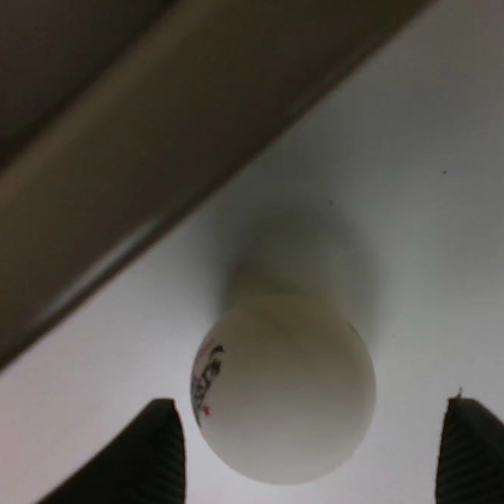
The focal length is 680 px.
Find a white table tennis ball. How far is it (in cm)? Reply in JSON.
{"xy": [282, 378], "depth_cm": 12.6}
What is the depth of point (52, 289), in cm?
6.8
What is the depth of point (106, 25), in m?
0.145
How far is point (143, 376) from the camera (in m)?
0.165
